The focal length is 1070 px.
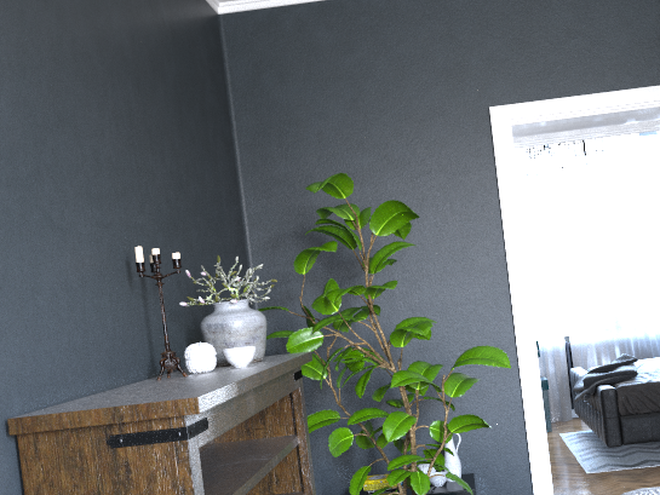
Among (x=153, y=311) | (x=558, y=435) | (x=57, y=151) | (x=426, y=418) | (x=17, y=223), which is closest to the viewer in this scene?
(x=17, y=223)

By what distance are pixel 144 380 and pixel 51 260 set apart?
0.72 metres

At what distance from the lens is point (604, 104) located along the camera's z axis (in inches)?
218

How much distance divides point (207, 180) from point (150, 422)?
2637mm

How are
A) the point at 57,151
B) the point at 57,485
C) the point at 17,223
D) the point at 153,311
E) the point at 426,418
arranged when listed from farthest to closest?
1. the point at 426,418
2. the point at 153,311
3. the point at 57,151
4. the point at 17,223
5. the point at 57,485

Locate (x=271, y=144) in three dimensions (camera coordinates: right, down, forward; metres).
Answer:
(-0.30, -0.54, 5.78)

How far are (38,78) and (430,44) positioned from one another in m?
2.99

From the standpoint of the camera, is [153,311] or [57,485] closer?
[57,485]

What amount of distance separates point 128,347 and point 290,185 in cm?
234

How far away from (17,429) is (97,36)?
162cm

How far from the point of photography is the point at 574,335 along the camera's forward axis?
32.8 feet

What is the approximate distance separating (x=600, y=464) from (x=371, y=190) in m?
3.04

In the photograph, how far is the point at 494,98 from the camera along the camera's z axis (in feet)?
18.5

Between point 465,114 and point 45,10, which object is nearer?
point 45,10

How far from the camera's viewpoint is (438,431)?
4.61 m

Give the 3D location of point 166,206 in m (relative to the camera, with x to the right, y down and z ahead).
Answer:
(-0.64, -0.16, 4.27)

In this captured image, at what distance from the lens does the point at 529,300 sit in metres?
5.58

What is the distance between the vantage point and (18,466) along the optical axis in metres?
2.59

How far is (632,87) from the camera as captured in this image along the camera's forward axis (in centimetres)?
557

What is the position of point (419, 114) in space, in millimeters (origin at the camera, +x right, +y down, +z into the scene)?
(474, -697, 5692)

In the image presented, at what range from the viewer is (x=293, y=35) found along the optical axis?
579 centimetres

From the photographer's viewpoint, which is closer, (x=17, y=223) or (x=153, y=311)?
(x=17, y=223)

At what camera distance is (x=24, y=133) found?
293cm
